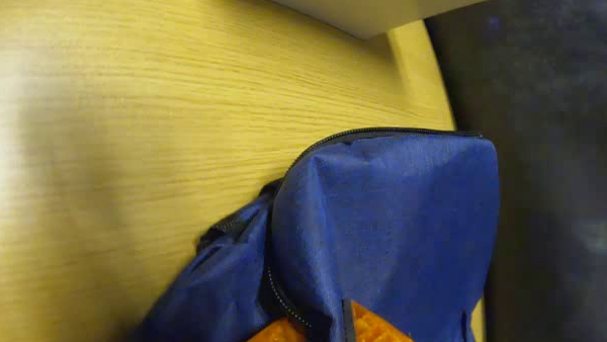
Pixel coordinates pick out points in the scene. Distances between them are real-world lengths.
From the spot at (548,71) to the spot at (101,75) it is 51.8 cm.
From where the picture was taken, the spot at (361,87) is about 31.0 cm away.
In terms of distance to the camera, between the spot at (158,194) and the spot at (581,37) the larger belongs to the spot at (581,37).
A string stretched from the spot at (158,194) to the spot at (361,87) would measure 23.1 cm.
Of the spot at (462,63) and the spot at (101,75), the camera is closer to the spot at (101,75).
